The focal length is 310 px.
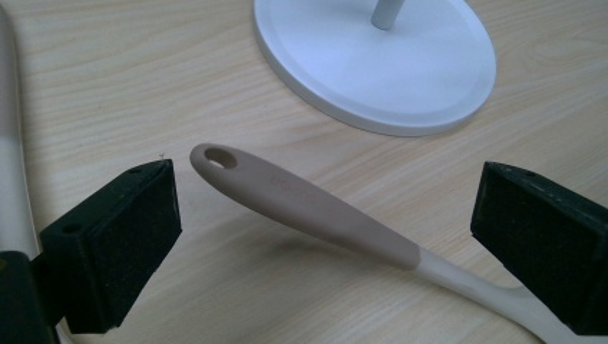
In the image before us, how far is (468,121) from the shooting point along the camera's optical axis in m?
0.245

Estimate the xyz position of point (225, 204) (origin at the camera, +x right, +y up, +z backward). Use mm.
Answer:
(-44, -18, -176)

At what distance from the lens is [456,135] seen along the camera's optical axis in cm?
23.5

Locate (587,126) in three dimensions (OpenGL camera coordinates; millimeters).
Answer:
(248, 40, -270)

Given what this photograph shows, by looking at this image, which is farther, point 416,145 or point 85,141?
point 416,145

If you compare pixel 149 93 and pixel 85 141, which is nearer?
pixel 85 141

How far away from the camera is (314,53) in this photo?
8.98 inches

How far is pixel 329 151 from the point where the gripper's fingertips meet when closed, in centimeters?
9.6

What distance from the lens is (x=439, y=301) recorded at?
6.98 inches

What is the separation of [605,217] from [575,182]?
0.747 feet

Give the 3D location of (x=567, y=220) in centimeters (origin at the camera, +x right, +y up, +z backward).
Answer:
(5.7, -1.0, -6.7)

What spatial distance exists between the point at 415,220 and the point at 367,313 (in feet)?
0.215

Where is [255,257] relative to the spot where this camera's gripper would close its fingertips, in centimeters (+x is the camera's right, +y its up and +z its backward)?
(-3.6, -4.4, -5.6)

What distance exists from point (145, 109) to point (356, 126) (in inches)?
5.40

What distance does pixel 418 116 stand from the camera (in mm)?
221

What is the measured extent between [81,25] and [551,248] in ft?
0.907

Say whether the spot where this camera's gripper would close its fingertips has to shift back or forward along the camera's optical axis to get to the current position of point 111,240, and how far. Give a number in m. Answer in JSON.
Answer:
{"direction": "back", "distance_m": 0.047}

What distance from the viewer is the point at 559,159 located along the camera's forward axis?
0.807 feet

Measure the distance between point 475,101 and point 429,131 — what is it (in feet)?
0.170

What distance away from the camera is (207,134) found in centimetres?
19.3

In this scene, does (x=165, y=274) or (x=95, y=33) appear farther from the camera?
(x=95, y=33)

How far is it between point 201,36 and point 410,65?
6.33 inches

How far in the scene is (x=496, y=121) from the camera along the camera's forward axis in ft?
0.824

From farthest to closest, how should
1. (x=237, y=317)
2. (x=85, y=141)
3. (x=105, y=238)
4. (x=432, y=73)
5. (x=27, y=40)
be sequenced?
(x=432, y=73) → (x=27, y=40) → (x=85, y=141) → (x=237, y=317) → (x=105, y=238)

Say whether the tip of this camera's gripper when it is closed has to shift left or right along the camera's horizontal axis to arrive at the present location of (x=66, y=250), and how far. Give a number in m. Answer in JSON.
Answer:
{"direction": "left", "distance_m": 0.054}

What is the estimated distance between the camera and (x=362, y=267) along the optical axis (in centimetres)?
17.7

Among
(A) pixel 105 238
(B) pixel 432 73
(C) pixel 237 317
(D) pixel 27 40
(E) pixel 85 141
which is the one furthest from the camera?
(B) pixel 432 73
